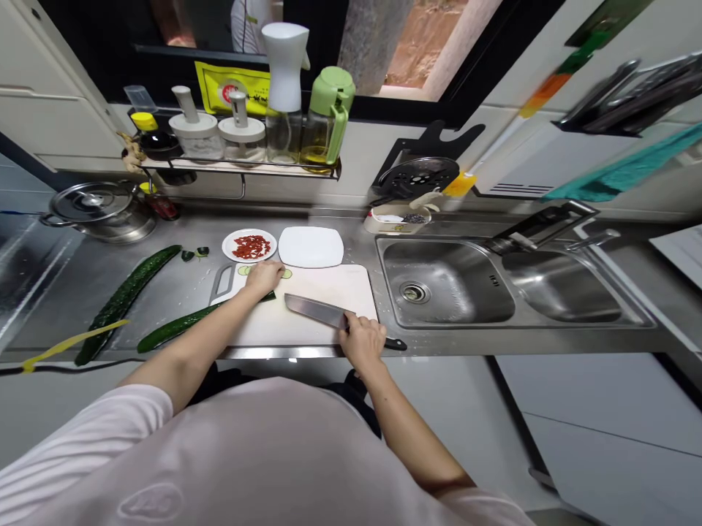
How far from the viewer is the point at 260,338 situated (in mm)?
490

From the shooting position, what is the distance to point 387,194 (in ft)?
2.047

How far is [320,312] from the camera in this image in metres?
0.530

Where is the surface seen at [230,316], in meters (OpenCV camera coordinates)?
(-0.209, 0.123, 0.372)

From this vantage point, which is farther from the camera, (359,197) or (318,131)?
(359,197)

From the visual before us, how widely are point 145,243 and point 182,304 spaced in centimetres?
29.4

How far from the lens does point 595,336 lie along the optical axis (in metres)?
0.809

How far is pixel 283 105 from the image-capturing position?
330 mm

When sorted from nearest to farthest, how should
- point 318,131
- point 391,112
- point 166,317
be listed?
1. point 318,131
2. point 166,317
3. point 391,112

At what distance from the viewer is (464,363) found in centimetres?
147.8

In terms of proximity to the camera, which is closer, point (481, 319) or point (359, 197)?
point (359, 197)

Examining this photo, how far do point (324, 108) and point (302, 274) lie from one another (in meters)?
0.437

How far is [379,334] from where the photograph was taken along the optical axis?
18.54 inches

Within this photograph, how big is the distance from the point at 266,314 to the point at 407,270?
1.950 feet

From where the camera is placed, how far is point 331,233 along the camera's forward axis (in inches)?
26.07

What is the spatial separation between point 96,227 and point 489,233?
1.216 meters

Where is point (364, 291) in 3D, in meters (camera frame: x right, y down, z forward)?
(0.030, 0.095, 0.612)

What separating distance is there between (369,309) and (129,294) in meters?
0.558

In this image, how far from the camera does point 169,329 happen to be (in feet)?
1.359

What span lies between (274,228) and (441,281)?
0.663 meters

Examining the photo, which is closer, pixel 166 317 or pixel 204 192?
pixel 166 317

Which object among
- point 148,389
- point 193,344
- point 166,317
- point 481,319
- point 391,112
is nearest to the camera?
point 148,389

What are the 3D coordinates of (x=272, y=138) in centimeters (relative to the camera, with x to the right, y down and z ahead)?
(-14.1, -29.6, 38.9)
